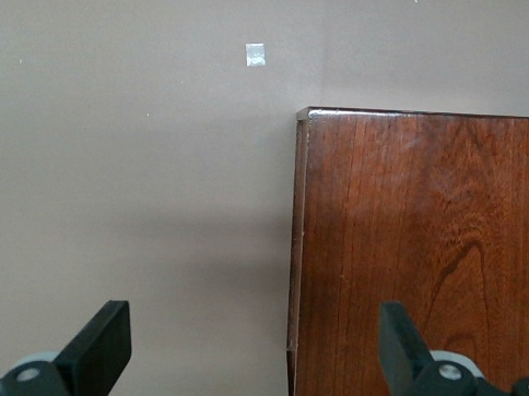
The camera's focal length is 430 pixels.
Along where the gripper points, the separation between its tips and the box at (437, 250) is 21.5 centimetres.
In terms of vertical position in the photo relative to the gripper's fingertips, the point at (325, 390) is further down.
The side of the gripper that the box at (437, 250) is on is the right.
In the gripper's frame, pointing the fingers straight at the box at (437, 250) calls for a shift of 15.1 centimetres to the right and 4.2 centimetres down.
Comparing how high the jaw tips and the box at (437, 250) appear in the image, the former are lower.
